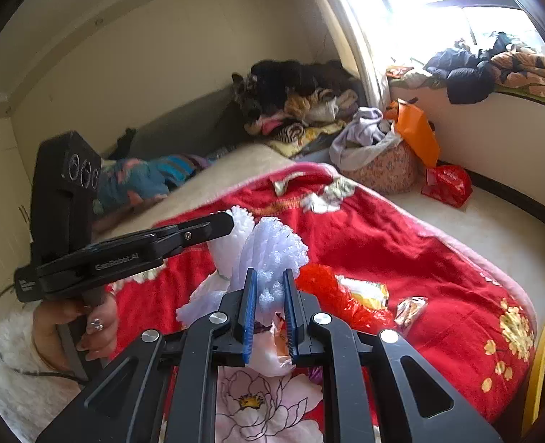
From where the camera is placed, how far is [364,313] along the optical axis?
0.566ft

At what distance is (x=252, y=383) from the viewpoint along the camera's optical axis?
7.58 inches

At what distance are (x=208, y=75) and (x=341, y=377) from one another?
2.497m

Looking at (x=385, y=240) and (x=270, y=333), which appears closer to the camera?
(x=270, y=333)

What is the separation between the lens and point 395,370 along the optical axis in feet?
0.149

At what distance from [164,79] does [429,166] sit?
252.7cm

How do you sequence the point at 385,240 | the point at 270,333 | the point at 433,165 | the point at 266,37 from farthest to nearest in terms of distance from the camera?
the point at 266,37, the point at 433,165, the point at 385,240, the point at 270,333

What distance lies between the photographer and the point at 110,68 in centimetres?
153.1

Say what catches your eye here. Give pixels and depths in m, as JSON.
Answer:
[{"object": "yellow snack packet", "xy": [367, 290], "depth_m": 0.214}, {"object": "shiny wrapper", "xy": [409, 308], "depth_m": 0.195}]

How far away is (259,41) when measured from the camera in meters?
1.808

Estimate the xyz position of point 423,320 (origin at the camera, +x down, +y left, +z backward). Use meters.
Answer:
(0.110, -0.167, -0.184)

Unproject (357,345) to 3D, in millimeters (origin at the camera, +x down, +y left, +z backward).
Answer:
(42, -29, -63)

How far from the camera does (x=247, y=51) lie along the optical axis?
183.4 centimetres

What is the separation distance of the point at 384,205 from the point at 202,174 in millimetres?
1290

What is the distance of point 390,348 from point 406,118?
4.577 feet

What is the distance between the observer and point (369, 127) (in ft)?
3.858

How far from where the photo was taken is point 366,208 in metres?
0.396

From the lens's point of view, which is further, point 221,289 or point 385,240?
point 385,240
